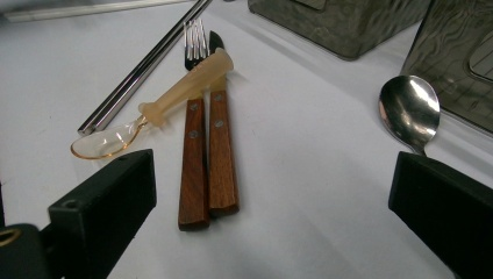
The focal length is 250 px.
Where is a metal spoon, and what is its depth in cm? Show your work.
Location: (409, 109)
Edge pixels: (395, 138), (423, 80)
Span in the image = √((423 − 395)² + (138 − 80)²) = 64 px
Actual span ≈ 4.3 cm
Distance = focal length × actual span ÷ span in the image = 250 × 4.3 ÷ 64 = 16.8 cm
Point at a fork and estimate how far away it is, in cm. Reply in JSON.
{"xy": [194, 169], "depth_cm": 14.9}
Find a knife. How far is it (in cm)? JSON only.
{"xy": [223, 162], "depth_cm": 14.9}
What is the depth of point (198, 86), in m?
0.19
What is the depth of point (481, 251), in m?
0.06
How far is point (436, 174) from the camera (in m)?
0.07
